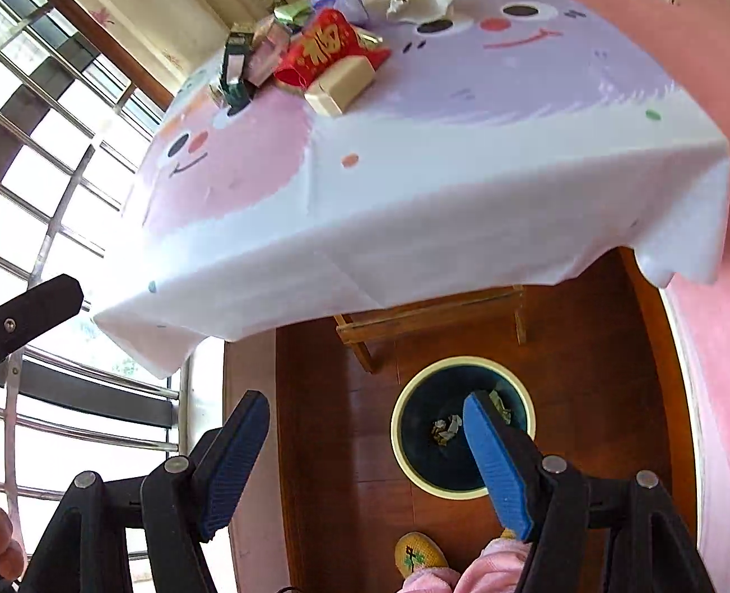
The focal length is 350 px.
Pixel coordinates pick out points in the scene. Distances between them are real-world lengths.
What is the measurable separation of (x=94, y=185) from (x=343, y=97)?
636 mm

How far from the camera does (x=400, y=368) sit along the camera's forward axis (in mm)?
858

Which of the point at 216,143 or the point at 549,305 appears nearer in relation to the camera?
the point at 216,143

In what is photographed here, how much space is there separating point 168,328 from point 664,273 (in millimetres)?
565

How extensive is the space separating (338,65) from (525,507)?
0.334 meters

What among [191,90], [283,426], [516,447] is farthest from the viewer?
[283,426]

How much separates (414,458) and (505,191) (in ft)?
1.709

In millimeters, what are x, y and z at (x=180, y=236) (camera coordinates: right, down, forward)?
(-181, -59, 300)

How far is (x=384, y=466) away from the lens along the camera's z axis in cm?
77.6

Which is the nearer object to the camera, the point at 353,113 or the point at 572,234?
the point at 572,234

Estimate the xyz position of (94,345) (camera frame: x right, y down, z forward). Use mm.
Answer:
(-523, 92, 511)

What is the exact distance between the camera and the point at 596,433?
618 millimetres

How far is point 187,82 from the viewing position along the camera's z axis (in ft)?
1.798

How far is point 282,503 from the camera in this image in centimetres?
74.8

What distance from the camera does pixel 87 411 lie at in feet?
1.521

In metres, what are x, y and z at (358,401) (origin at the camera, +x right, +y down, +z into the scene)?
(-0.016, 0.270, 0.865)

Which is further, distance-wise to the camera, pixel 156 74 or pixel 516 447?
pixel 156 74

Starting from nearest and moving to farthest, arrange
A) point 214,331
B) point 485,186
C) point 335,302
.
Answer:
point 485,186 < point 335,302 < point 214,331

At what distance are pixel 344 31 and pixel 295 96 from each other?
8.8 centimetres

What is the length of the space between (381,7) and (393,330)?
0.618m

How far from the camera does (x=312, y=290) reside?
0.289 metres

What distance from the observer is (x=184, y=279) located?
0.273 m

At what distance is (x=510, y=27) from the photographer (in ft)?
0.808
